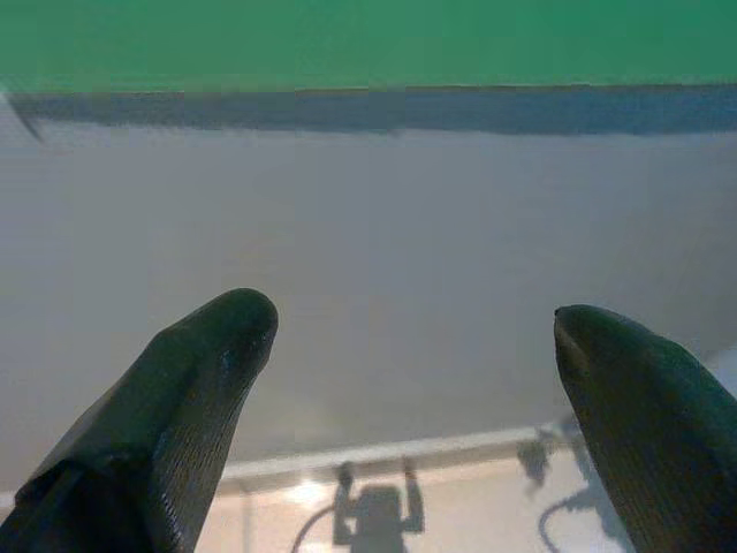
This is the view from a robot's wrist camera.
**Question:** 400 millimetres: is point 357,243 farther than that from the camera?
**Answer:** no

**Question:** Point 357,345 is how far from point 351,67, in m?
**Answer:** Close to 0.238 metres.

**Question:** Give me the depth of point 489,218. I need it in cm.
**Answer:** Its depth is about 27.1 centimetres.

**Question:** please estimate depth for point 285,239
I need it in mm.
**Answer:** It's roughly 257 millimetres from the lens.

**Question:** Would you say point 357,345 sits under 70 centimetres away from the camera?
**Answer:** yes

